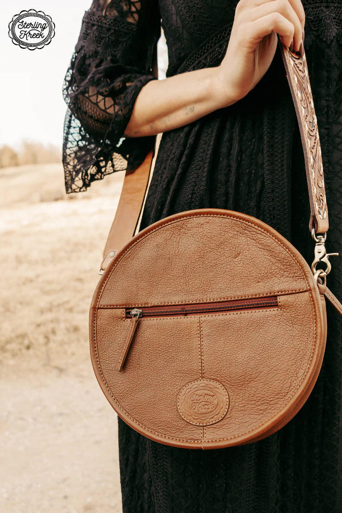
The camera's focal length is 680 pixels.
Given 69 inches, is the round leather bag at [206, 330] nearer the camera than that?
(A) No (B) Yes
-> B
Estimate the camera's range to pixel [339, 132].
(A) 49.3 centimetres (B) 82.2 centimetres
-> B
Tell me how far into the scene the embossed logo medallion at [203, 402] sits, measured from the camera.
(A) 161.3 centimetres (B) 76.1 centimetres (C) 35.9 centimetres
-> B
